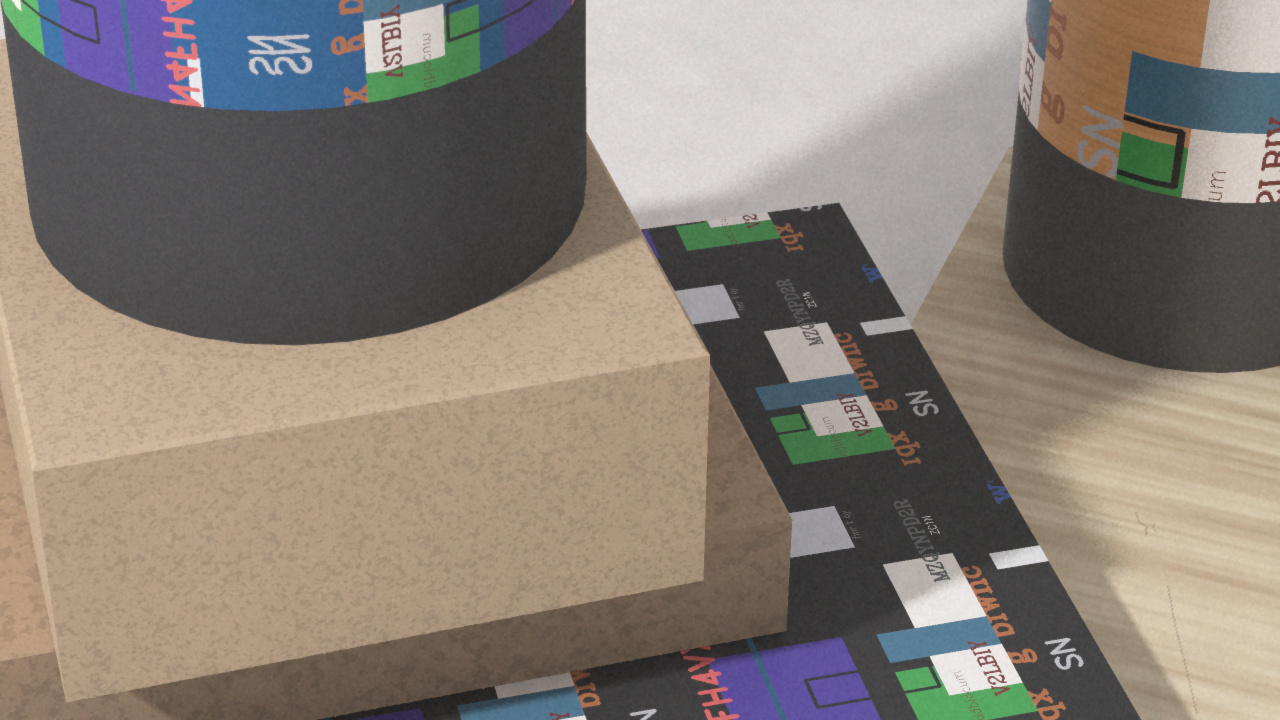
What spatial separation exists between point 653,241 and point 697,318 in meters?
0.028

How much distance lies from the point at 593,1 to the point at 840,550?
23.5 centimetres

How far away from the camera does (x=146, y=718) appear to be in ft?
1.454

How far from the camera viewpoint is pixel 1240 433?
54.6 cm

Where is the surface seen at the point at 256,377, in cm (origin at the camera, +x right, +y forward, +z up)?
(-5.5, 41.1, -0.3)

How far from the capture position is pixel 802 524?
1.627 ft

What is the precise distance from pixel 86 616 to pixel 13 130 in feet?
0.312

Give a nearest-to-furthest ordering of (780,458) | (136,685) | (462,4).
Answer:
(462,4) < (136,685) < (780,458)

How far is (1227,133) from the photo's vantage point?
1.739 feet

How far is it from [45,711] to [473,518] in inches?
2.94

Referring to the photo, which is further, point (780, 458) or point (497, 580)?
point (780, 458)

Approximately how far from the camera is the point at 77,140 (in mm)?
409

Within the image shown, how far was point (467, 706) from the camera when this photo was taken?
0.458m

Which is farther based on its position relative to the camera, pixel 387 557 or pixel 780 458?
pixel 780 458

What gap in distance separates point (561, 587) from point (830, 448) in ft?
0.306

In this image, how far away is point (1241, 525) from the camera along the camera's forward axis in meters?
0.524

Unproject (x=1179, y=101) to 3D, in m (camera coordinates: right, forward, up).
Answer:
(0.100, 0.529, 0.048)

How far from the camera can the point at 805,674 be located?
0.465 m

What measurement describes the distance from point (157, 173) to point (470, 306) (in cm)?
5.2

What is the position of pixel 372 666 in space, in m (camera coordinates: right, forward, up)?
(-0.042, 0.450, -0.049)

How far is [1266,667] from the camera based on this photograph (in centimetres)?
49.2

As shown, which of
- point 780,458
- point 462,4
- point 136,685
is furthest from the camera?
point 780,458
